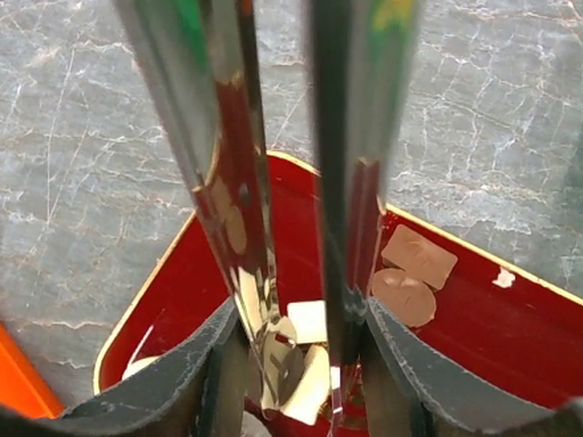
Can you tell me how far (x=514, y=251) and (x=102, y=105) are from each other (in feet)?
0.895

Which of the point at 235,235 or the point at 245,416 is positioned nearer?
the point at 235,235

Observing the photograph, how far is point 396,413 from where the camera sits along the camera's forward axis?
8.5cm

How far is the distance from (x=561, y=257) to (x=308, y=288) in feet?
0.463

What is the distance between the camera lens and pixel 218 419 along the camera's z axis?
0.307ft

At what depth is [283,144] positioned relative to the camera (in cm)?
32.3

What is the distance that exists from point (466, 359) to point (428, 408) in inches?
8.22

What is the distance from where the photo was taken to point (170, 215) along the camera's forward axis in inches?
12.38

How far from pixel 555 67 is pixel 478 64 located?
0.157 ft

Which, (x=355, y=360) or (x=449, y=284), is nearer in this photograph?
(x=355, y=360)

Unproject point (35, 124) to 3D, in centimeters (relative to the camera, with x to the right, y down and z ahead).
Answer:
(-16.9, -6.2, 34.9)

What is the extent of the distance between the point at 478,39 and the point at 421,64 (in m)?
0.042

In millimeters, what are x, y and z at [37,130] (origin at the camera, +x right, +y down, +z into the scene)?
(-166, -57, 346)

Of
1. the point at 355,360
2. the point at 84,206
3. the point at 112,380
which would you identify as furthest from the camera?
the point at 84,206

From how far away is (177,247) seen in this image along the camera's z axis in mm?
286

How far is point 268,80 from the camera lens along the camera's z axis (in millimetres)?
342

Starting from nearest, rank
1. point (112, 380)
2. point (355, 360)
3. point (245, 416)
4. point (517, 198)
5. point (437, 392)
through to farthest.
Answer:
point (437, 392) → point (355, 360) → point (245, 416) → point (112, 380) → point (517, 198)

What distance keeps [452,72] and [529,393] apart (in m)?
0.198

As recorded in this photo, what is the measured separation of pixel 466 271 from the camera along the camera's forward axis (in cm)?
27.5

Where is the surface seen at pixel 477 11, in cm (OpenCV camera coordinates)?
(12.4, -13.8, 34.5)

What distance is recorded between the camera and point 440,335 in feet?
0.883

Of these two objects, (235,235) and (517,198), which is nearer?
(235,235)

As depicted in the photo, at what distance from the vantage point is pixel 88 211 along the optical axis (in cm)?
32.1
